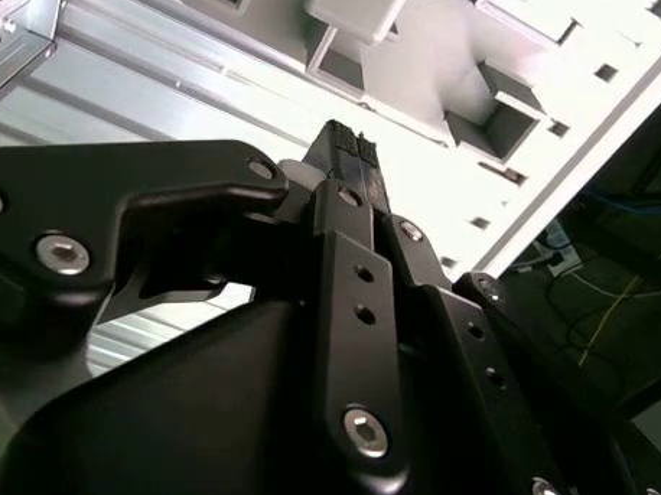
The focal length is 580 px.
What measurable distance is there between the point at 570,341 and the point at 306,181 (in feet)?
5.45

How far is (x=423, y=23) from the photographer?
0.32 meters

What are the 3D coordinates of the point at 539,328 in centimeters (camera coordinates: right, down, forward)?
(4.7, 1.8, 13.0)

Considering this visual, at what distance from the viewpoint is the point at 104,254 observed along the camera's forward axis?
7.7 cm

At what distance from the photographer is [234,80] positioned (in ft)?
1.13

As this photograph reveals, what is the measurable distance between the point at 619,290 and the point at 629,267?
0.397ft

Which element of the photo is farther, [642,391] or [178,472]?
[642,391]

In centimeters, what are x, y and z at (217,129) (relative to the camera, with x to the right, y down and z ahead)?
(-7.2, -7.5, 36.3)

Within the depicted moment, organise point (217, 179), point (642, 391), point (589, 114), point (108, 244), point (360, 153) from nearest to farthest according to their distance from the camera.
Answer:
1. point (108, 244)
2. point (217, 179)
3. point (360, 153)
4. point (589, 114)
5. point (642, 391)

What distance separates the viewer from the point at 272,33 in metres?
0.33

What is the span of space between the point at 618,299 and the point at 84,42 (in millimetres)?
1473

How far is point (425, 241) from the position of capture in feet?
0.46

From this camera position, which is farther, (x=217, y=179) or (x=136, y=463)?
(x=217, y=179)

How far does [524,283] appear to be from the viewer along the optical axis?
152.1 centimetres

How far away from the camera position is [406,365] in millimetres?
100

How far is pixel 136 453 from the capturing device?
0.06m

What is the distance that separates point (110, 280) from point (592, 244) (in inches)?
58.74

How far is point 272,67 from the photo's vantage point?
0.34 meters

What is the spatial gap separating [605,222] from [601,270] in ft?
0.50

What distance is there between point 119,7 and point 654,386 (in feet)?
6.09

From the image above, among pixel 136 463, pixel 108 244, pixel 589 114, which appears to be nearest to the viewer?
pixel 136 463

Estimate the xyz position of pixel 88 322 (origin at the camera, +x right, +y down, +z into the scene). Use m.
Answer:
(-0.032, 0.010, 0.075)

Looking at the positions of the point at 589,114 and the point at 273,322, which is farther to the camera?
the point at 589,114
